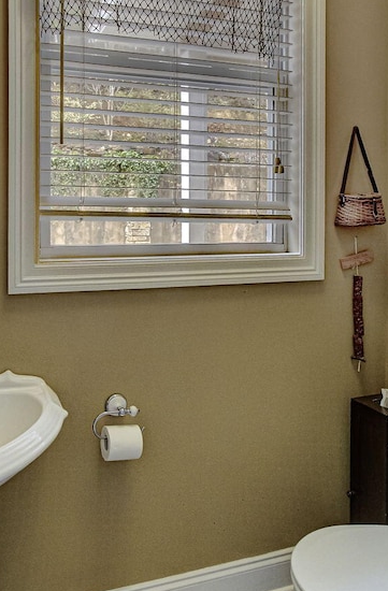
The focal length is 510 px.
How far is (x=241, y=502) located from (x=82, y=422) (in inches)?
25.7

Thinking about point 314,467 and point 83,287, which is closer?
point 83,287

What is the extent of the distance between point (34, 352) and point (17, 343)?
6 cm

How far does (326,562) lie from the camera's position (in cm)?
146

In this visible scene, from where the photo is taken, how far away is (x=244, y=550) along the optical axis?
6.25ft

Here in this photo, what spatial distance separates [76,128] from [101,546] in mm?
1310

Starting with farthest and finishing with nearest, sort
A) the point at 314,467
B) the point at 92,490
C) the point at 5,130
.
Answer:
the point at 314,467
the point at 92,490
the point at 5,130

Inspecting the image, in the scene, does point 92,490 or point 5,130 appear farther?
point 92,490

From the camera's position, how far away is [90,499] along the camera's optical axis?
1.65 m

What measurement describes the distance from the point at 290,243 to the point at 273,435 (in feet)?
2.23

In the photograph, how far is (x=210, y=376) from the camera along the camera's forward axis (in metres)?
1.77

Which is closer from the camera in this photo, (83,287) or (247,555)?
(83,287)

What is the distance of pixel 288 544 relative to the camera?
1.97 meters

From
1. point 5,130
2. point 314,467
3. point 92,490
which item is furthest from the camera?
point 314,467

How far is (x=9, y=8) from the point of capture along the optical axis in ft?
4.38

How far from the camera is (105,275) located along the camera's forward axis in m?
1.55

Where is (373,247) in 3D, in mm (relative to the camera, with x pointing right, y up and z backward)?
(659, 186, -1972)

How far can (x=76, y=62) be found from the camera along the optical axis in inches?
58.7

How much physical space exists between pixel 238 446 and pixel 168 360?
406 mm

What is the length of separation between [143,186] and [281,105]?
1.95 feet

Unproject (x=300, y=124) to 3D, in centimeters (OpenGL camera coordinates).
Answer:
(37, 60, -178)

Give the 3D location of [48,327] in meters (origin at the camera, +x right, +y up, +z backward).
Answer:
(-0.44, -0.09, -1.52)

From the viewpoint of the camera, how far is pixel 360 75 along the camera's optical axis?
1855mm
